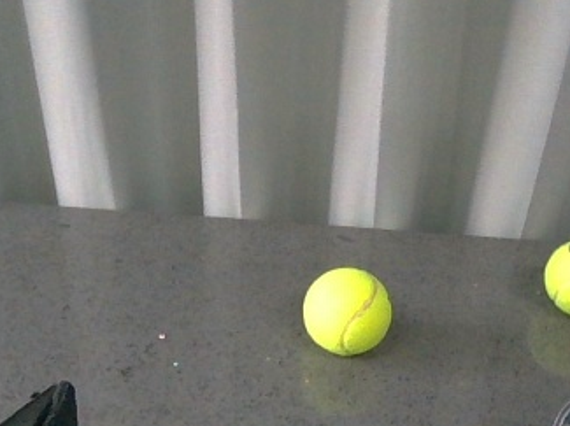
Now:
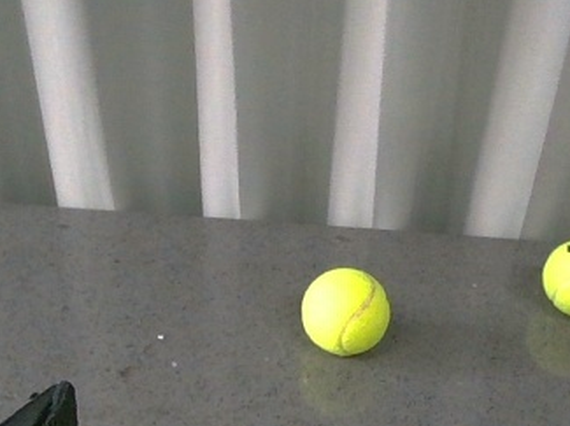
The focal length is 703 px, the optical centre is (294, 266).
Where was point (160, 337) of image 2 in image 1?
[161, 337]
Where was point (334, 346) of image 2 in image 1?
[335, 346]
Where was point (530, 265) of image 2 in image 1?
[532, 265]
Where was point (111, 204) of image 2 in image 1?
[112, 203]
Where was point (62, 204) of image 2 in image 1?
[63, 203]
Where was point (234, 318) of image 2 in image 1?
[235, 317]
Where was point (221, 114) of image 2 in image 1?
[223, 114]
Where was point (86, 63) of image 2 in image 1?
[88, 62]
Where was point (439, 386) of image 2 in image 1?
[440, 386]
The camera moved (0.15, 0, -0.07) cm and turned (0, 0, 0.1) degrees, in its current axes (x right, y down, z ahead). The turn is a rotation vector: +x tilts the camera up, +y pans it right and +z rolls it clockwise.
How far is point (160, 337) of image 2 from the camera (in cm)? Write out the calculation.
Match in image 1: (161, 337)
Lens distortion: small
With the camera's turn undone = (161, 337) rotated by (0, 0, -0.1) degrees = (161, 337)
Parallax in x = 161 − 160 = 1 px, too small to triangulate
Estimated depth ≈ 55.0 cm
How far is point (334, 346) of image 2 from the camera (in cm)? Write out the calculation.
Match in image 1: (335, 346)
Lens distortion: small
With the camera's turn undone = (335, 346) rotated by (0, 0, -0.1) degrees = (335, 346)
Parallax in x = 335 − 334 = 1 px, too small to triangulate
Estimated depth ≈ 52.3 cm
